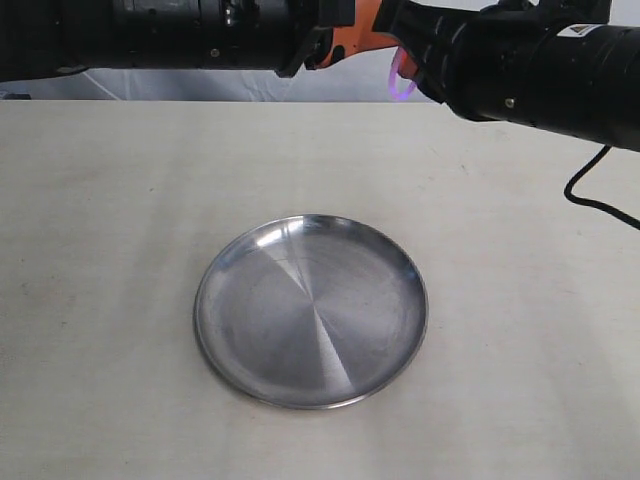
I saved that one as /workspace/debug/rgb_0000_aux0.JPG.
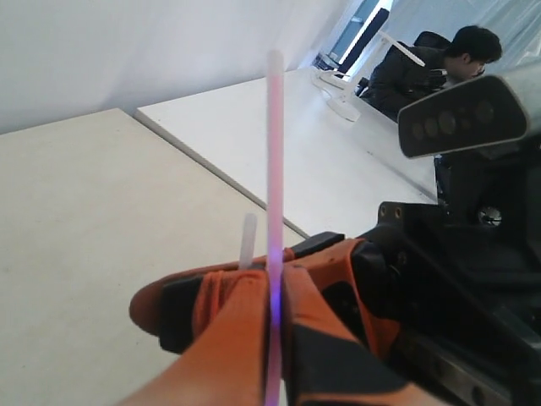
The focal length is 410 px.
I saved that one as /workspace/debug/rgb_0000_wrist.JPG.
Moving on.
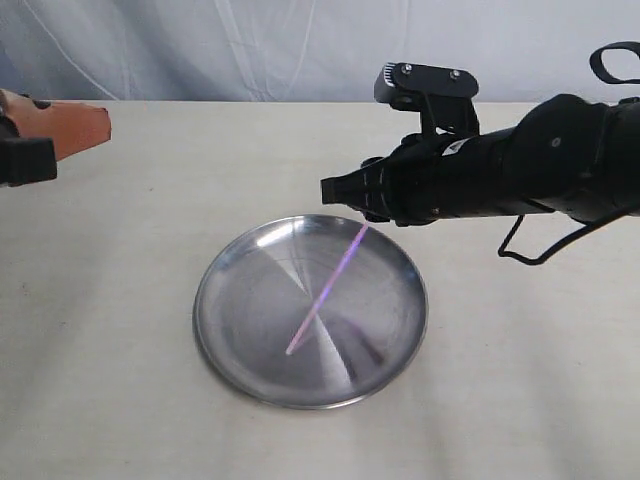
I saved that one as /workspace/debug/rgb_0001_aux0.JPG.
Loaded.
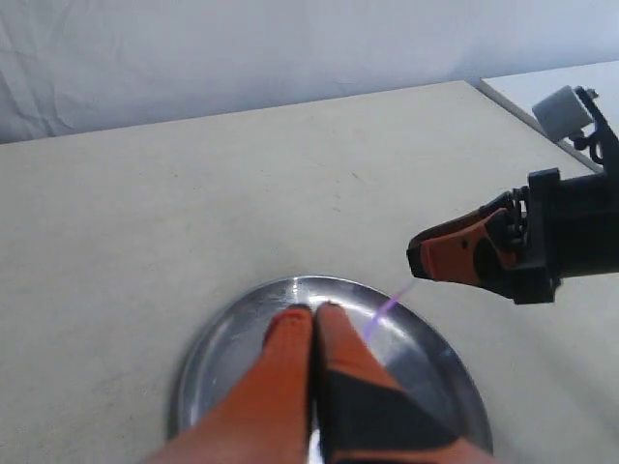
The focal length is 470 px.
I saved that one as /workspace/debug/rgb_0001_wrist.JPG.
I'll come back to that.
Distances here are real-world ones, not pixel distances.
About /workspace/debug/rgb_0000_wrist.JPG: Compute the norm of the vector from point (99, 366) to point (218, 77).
About 27.7 in

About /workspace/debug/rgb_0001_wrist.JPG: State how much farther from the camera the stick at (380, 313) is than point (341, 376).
About 15.1 in

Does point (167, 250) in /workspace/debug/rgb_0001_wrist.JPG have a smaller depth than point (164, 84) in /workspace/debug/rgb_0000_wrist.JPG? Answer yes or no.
Yes

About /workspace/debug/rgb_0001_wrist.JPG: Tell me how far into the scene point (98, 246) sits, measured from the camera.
About 18.1 in

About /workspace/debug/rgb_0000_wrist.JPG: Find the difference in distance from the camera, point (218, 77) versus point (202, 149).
About 9.3 in

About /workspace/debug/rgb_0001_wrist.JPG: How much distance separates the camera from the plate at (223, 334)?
About 16.2 in

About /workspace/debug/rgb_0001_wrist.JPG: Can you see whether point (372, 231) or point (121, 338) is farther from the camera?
Point (372, 231)

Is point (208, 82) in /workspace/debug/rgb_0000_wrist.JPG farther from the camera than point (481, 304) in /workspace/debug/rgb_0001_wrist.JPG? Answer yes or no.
Yes

